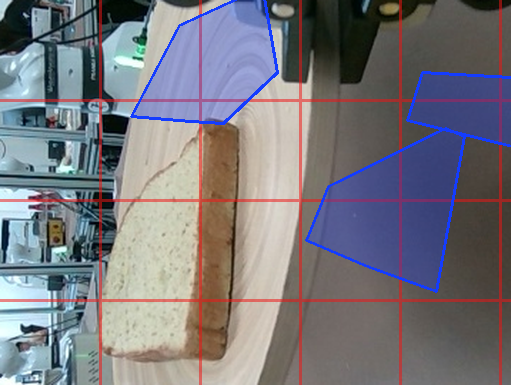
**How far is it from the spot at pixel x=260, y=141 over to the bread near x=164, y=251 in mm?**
78 millimeters

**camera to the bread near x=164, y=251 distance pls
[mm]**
275 millimeters

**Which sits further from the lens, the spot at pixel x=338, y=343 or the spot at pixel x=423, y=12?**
The spot at pixel x=338, y=343

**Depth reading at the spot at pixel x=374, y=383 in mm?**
389 millimeters

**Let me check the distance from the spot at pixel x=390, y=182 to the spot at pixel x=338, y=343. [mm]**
144 millimeters

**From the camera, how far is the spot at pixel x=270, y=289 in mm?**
200 millimeters

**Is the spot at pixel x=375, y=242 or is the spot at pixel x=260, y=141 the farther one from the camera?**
The spot at pixel x=375, y=242

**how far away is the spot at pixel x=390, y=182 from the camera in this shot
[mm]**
382 millimeters

